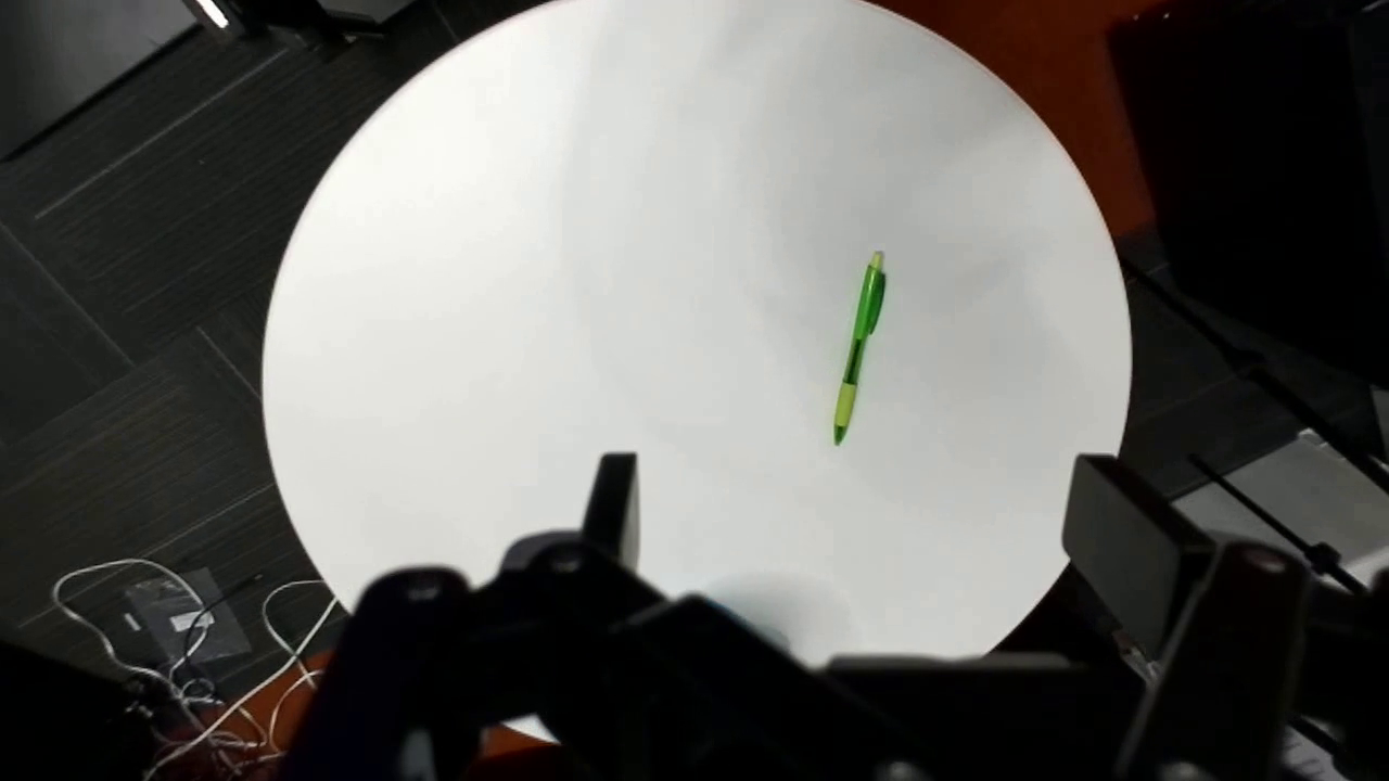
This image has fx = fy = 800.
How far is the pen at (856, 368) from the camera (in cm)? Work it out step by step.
Actual size ≈ 13.6 cm
Opposite edges: (840, 443), (881, 252)
Apparent size = √((881 - 840)² + (443 - 252)²) = 195 px
Distance = focal length × actual size / apparent size = 800 × 13.6 / 195 = 55.8 cm
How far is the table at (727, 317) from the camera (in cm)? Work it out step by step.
Actual size ≈ 57.7 cm
Opposite edges: (281, 263), (1130, 367)
Apparent size = √((1130 - 281)² + (367 - 263)²) = 855 px
Distance = focal length × actual size / apparent size = 800 × 57.7 / 855 = 54.0 cm
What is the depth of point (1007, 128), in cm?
48.0
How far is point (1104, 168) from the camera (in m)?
1.204
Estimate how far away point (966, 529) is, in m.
0.608
